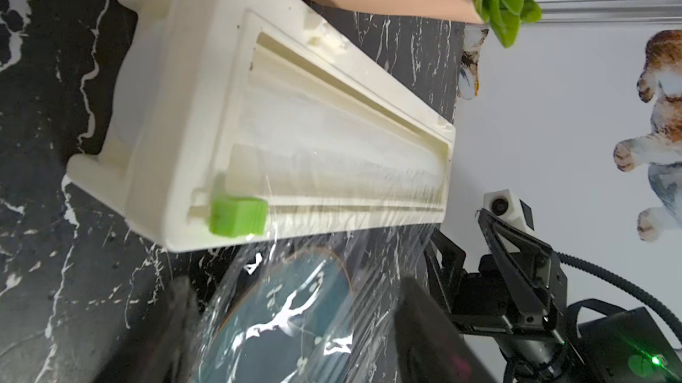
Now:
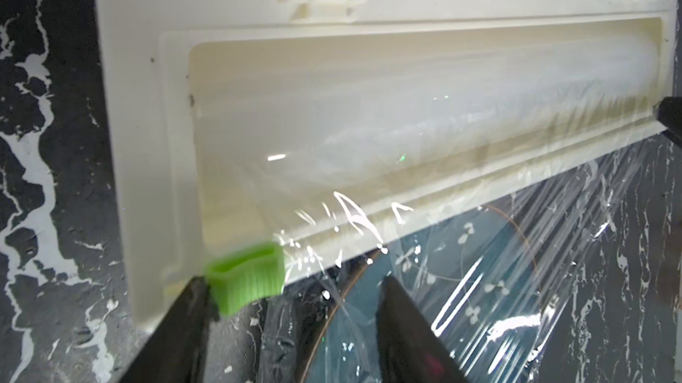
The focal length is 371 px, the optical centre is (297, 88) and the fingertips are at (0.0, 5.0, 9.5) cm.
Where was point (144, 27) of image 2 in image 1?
[240, 2]
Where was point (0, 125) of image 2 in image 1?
out of view
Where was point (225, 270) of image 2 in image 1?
[234, 200]
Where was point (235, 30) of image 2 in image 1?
[281, 34]
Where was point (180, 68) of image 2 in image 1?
[252, 41]
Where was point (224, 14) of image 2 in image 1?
[278, 20]
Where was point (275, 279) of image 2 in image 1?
[257, 225]
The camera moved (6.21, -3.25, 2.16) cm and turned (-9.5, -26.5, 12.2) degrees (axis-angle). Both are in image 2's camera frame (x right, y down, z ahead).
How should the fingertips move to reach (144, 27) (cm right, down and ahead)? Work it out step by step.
Same point in image 1: (240, 2)
Lens distortion: small
With the camera's turn undone = (240, 2) rotated by (9.5, 26.5, -12.2) degrees = (390, -74)
Disparity in x = 390 - 144 = 246 px
Pixels from centre = 390 - 297 = 93 px
Depth = (focal length * move right - pixels from centre * move ahead) / disparity = (371 * 6.21 - 93 * 2.16) / 246 = (2303.91 - 200.88) / 246 = 2103.03 / 246 = 8.5 cm
Right of the camera = (x - centre x) * depth / focal length = (144 - 297) * 8.5 / 371 = -3.5 cm
Down from the camera = (y - centre y) * depth / focal length = (27 - 88) * 8.5 / 371 = -1.4 cm
From the fingertips = (right, down, depth) - fingertips = (-3.5, -1.4, 8.5) - (0.0, 5.0, 9.5) = (-3.5, -6.4, -1.0) cm
Would the fingertips close on that exact spot? no
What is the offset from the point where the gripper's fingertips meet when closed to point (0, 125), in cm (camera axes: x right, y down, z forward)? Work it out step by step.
Same point in image 1: out of view, so can't triangulate
Estimated depth: about 13.9 cm
Right of the camera = (x - centre x) * depth / focal length = (0 - 297) * 13.9 / 371 = -11.1 cm
Down from the camera = (y - centre y) * depth / focal length = (125 - 88) * 13.9 / 371 = 1.4 cm
From the fingertips = (right, down, depth) - fingertips = (-11.1, 1.4, 13.9) - (0.0, 5.0, 9.5) = (-11.1, -3.6, 4.4) cm
Would the fingertips close on that exact spot? no
